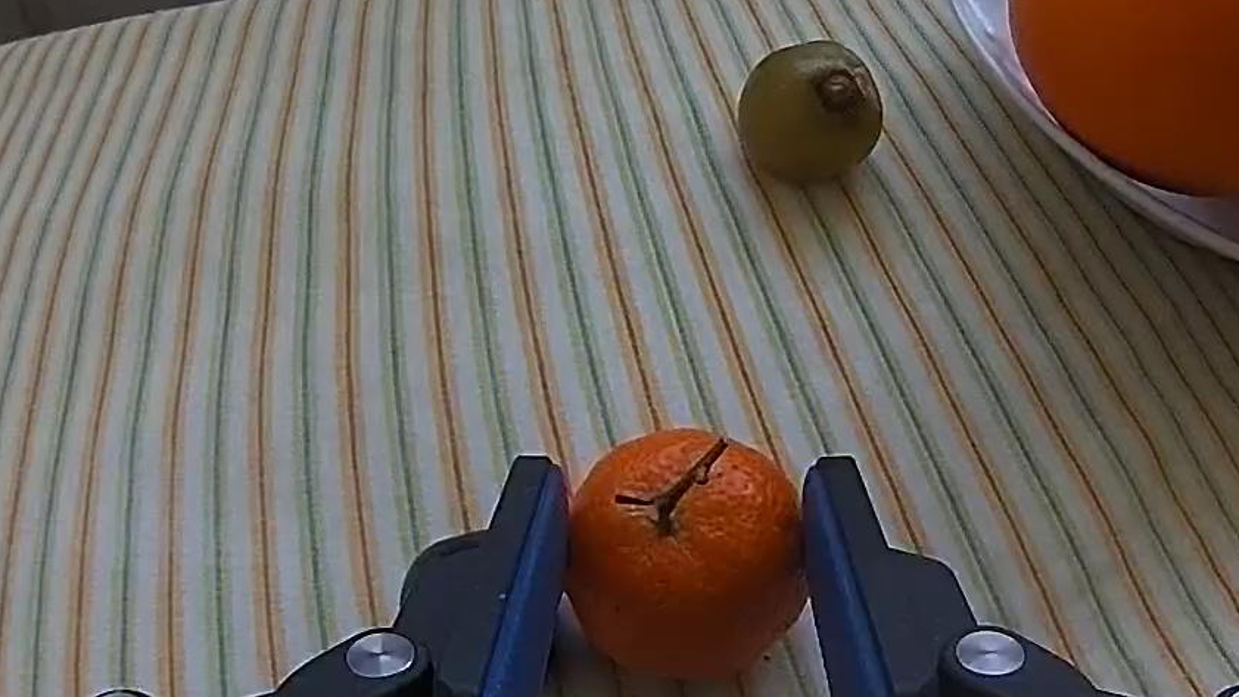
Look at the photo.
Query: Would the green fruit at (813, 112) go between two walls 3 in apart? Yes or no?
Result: yes
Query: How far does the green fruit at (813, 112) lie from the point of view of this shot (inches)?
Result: 8
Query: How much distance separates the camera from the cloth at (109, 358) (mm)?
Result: 162
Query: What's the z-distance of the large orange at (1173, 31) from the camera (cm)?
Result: 14
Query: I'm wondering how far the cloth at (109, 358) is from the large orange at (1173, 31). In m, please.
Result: 0.22
